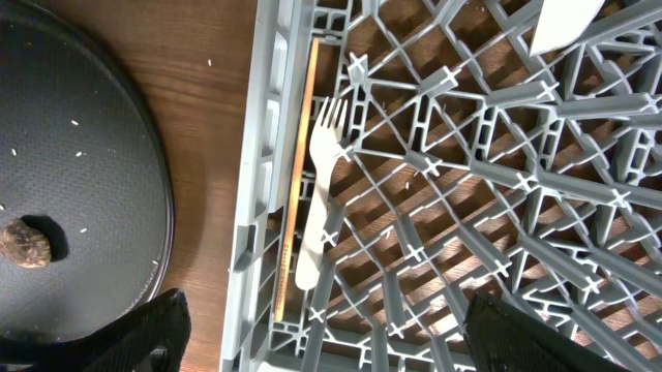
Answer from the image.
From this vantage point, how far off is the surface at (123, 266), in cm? 33 cm
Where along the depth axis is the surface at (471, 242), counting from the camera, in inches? 10 in
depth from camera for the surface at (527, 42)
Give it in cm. 26 cm
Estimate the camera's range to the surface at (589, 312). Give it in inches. 11 in
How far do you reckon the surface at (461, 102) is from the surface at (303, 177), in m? 0.14 m
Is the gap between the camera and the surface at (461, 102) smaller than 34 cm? yes
